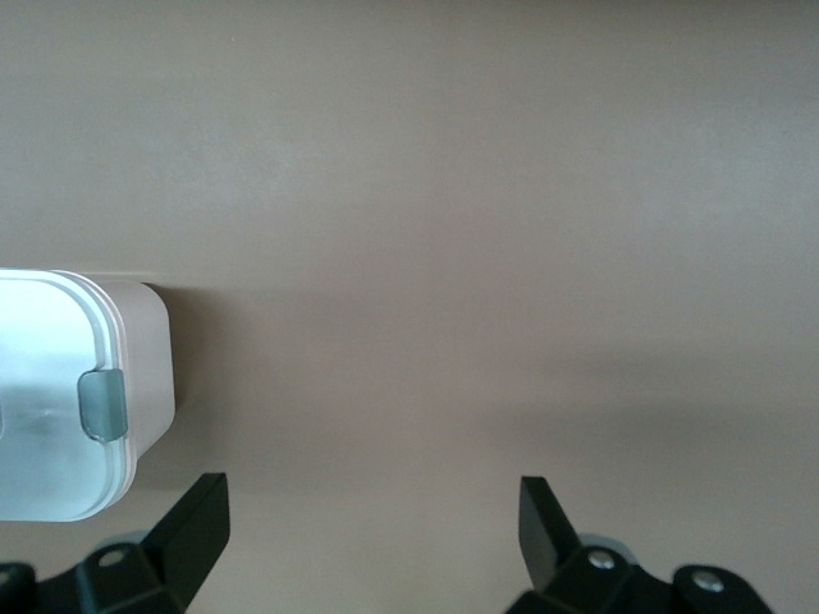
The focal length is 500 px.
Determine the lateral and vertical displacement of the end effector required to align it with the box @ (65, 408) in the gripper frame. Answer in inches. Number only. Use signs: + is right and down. [-11.4, 2.3]
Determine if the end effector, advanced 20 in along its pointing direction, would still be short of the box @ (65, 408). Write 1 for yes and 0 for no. 0
